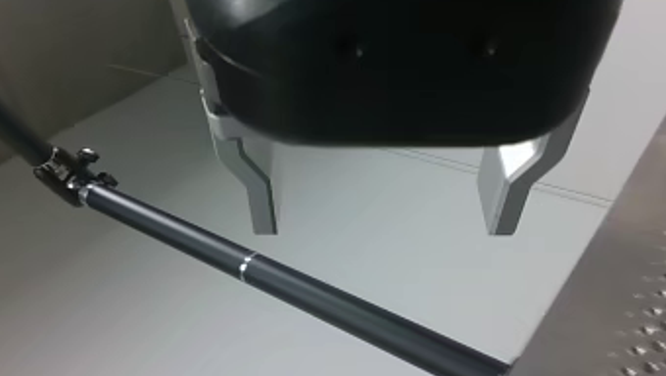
Q1. how far away is point x=108, y=206 from the camera in this shot
No need to be exact. Use a full sentence.
A1. Point x=108, y=206 lies at roughly 68 cm from the camera.

Q2. Looking at this photo, what's the depth of point x=59, y=104? No need to be exact. Use a full sentence.
A2. The photo places point x=59, y=104 at a depth of 227 cm.

Q3. how far apart point x=343, y=349 and point x=155, y=110
No need to be exact. Use a full sentence.
A3. Point x=155, y=110 lies at a distance from point x=343, y=349 of about 145 cm.

Q4. How far away does point x=130, y=20 sit from the point where this was shot? No need to be exact. Use a full sentence.
A4. Point x=130, y=20 lies at roughly 241 cm from the camera.

Q5. distance camera point x=639, y=265
No need to be exact. Use a full sentence.
A5. In camera coordinates, point x=639, y=265 has a depth of 45 cm.

Q6. How far do you reckon point x=59, y=104 is from point x=639, y=265? No need to be exact. Use a full sentence.
A6. The actual distance between point x=59, y=104 and point x=639, y=265 is close to 225 cm.

Q7. How far apart are point x=130, y=20 and point x=108, y=206 in real space, point to point? No need to be exact. Use a full sentence.
A7. The distance from point x=130, y=20 to point x=108, y=206 is 194 cm.

Q8. Looking at this photo, what's the depth of point x=155, y=110? No need to be exact. Use a full sentence.
A8. The depth of point x=155, y=110 is 237 cm.

